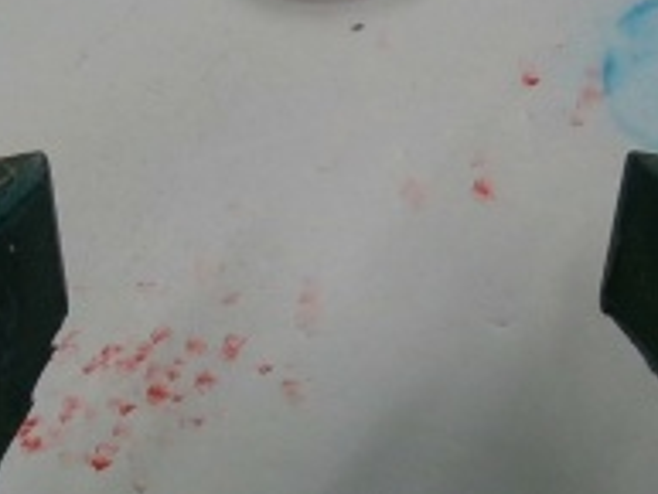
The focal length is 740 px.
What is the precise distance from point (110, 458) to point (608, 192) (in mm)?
107

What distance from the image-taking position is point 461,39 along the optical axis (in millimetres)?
172

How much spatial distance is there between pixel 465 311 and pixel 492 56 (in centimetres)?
6.4

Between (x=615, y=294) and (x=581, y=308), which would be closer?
(x=615, y=294)

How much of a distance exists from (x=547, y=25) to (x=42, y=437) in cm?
14.0

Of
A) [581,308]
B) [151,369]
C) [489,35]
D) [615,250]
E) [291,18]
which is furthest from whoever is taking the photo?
[291,18]

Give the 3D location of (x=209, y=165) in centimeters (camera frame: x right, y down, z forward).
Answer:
(-2.9, -2.0, 17.6)

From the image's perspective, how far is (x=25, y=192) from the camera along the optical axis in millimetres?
93

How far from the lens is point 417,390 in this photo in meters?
0.13

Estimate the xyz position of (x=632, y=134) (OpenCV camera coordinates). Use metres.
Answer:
(0.059, -0.022, 0.145)

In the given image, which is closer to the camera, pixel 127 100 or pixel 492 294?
pixel 492 294

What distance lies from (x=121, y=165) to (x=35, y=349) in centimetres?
9.7

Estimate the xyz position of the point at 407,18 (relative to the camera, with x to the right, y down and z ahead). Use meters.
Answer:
(0.019, -0.056, 0.182)

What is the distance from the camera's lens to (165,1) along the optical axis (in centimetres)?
21.8

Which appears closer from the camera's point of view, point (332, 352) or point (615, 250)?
point (615, 250)

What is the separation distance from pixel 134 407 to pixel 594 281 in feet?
0.30

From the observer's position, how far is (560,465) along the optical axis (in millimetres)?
117

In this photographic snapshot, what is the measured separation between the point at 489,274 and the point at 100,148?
10.8 cm

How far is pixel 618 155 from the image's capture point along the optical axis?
14.4cm

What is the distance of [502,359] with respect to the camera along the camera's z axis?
0.13 metres

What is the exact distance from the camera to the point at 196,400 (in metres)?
0.14

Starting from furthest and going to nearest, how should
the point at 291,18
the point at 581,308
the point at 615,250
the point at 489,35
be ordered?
the point at 291,18 > the point at 489,35 > the point at 581,308 > the point at 615,250

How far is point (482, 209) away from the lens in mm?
147
